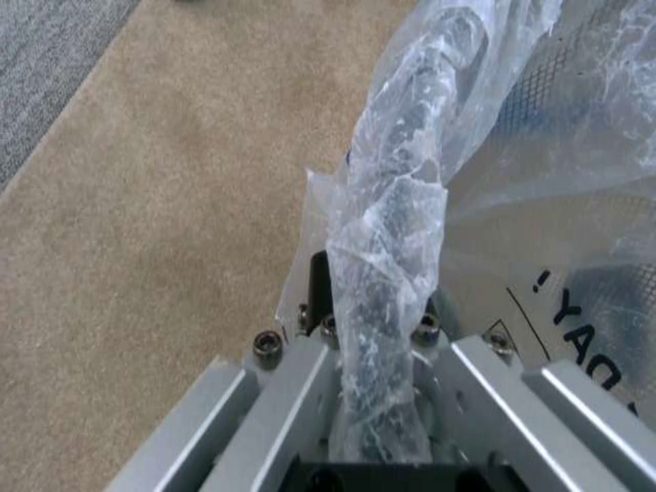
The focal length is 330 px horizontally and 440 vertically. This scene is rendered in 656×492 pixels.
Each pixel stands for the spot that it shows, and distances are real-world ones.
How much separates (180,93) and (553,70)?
45.6cm

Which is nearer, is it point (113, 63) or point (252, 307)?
point (252, 307)

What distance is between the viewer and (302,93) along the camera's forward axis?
50.4 cm

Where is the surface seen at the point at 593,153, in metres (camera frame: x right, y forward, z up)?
(0.127, 0.159, 0.035)

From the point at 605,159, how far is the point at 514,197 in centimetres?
4.4

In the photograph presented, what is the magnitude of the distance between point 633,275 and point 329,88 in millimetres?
422

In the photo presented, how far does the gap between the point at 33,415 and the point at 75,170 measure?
0.701ft

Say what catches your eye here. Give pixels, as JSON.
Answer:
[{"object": "clear lettered bag", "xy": [546, 171]}]

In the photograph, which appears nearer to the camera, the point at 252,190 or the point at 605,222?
the point at 605,222

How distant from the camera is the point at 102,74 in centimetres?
45.8

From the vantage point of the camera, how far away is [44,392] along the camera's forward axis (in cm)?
32.7

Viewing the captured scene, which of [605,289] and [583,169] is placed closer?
[583,169]

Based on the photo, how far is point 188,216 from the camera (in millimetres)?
411

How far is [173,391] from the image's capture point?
0.345 m

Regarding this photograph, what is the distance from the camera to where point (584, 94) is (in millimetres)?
150

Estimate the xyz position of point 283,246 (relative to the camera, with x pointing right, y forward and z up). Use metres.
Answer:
(-0.056, 0.418, 0.003)

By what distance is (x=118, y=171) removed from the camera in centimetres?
41.5

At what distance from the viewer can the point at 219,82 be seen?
486mm
